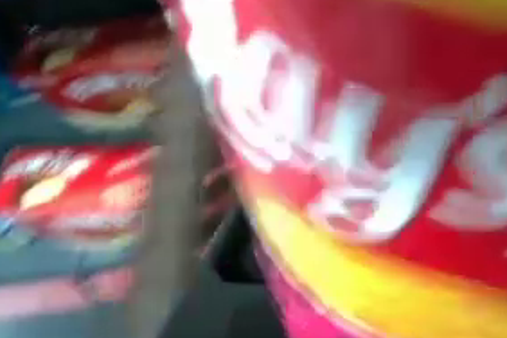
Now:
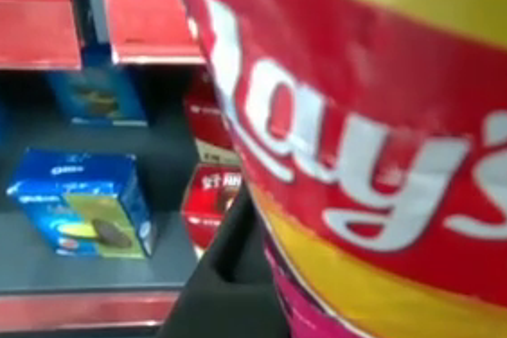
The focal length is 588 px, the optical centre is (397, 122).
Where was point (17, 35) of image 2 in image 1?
out of view
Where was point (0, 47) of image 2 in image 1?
out of view
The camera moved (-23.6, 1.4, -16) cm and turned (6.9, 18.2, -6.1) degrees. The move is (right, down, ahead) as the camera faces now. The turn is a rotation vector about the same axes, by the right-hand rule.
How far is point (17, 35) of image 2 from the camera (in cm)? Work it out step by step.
Same point in image 1: out of view, so can't triangulate
Estimated depth ≈ 25.1 cm
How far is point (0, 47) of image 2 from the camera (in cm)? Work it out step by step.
Same point in image 1: out of view, so can't triangulate
Estimated depth ≈ 25.4 cm
